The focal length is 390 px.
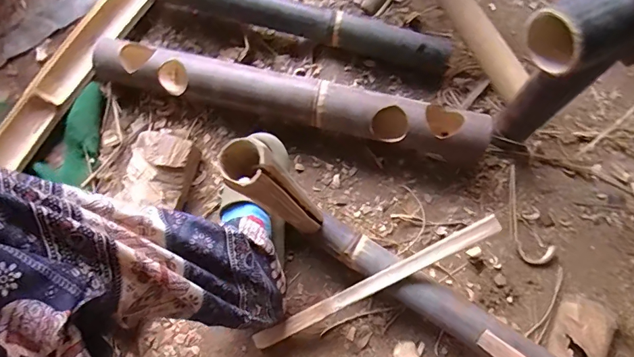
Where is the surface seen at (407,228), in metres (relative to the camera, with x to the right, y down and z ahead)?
(0.148, 0.081, 0.638)

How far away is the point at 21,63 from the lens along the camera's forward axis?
0.72 metres

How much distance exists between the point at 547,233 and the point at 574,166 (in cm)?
12.8

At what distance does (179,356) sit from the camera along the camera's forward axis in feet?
1.95

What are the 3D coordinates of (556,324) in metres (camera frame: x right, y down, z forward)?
(0.354, 0.216, 0.580)

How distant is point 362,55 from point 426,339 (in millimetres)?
483

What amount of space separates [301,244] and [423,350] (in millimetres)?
244

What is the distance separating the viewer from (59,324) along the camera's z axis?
312mm

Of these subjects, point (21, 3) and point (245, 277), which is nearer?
point (245, 277)

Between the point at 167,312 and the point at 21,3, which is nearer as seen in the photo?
the point at 167,312

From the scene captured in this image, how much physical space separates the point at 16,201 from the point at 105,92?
1.488ft

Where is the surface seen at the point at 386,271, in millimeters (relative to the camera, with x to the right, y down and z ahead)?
(97, 131, 553)

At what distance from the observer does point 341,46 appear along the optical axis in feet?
2.27

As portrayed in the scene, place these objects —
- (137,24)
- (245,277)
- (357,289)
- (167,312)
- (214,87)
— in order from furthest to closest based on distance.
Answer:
(137,24) > (214,87) > (357,289) > (245,277) > (167,312)

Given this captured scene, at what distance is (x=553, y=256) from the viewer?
1.990 ft

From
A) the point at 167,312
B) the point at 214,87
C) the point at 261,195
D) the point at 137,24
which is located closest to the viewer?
the point at 261,195

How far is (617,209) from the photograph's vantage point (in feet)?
2.07

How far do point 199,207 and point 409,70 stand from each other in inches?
17.07

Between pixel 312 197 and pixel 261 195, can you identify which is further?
pixel 312 197

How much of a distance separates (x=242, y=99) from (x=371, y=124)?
0.21 m

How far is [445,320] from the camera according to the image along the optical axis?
1.757ft

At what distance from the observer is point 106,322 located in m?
0.38

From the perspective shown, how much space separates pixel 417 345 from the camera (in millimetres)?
589
